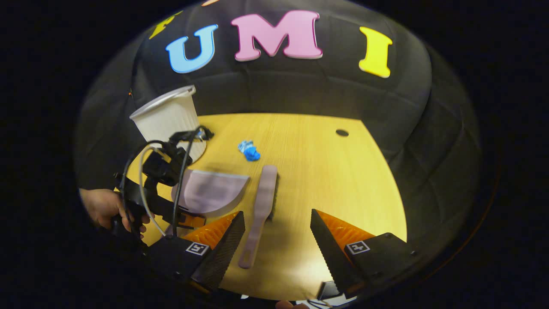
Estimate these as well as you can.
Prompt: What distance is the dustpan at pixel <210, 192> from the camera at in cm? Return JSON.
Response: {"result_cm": 28.4}

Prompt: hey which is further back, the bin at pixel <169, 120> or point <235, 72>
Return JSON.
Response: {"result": "point <235, 72>"}

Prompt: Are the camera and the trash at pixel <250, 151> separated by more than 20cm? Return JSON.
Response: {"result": true}

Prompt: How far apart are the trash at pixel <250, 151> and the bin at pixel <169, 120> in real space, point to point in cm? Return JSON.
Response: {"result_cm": 24.4}

